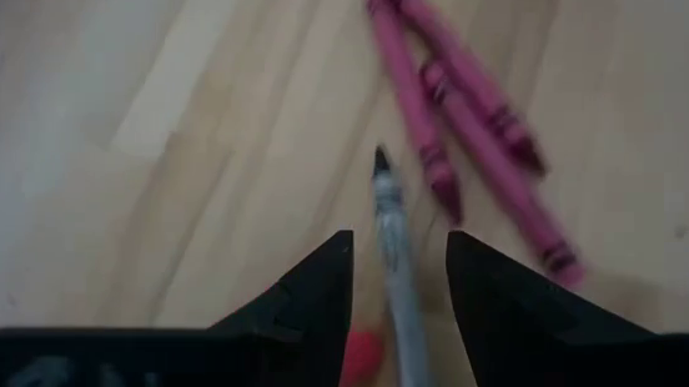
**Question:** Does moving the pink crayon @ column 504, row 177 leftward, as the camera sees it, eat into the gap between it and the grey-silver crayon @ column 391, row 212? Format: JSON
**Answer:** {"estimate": "yes"}

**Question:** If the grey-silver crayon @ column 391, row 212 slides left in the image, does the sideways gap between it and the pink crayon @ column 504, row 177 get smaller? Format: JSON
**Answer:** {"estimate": "no"}

